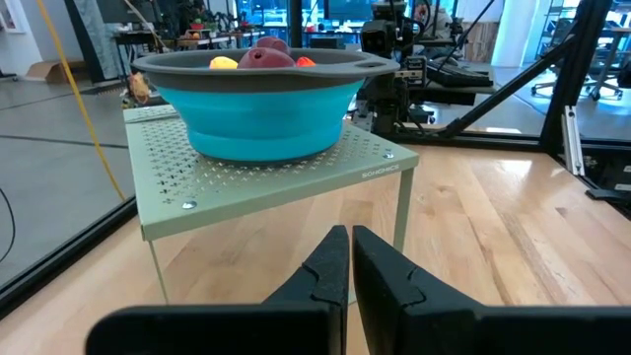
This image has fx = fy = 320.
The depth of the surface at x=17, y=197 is 223.6 cm.
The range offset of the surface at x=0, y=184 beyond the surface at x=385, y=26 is 185.0 cm.
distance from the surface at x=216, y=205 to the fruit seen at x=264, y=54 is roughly 10.4 cm
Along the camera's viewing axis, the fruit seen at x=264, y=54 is 21.0 cm out.
